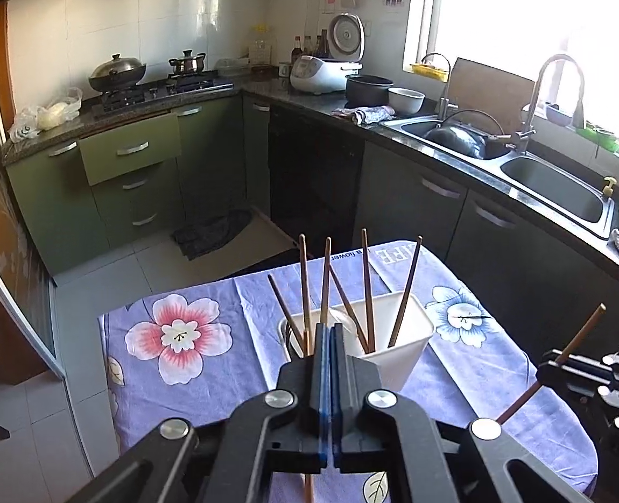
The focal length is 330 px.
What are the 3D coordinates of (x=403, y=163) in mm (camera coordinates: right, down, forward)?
(284, -270, 957)

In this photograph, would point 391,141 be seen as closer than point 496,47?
Yes

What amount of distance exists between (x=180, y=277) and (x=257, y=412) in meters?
1.66

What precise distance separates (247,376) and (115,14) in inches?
80.68

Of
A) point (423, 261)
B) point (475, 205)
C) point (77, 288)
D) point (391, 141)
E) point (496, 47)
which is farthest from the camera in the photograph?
point (77, 288)

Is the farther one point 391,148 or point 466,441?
point 391,148

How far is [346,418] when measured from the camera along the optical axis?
0.266ft

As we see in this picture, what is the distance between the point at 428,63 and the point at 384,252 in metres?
1.25

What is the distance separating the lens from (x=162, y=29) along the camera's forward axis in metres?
1.54

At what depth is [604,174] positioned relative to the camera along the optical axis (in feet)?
2.72

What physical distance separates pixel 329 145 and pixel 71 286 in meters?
1.53

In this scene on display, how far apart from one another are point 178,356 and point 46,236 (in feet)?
4.69

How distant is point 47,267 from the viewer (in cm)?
135.7

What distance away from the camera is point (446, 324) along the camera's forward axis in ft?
1.64

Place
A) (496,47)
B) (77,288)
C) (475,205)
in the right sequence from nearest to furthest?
1. (475,205)
2. (496,47)
3. (77,288)

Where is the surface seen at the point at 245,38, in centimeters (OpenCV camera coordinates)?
(-45.7, -146.1, 191.1)

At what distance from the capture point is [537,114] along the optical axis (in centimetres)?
98.0

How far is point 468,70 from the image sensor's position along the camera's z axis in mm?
1140

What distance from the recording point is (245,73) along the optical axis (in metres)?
1.92

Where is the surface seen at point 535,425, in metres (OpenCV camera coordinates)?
(0.318, 0.250, 0.341)

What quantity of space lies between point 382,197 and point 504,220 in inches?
17.25

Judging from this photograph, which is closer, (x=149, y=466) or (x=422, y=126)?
(x=149, y=466)

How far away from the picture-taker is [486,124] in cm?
108.1
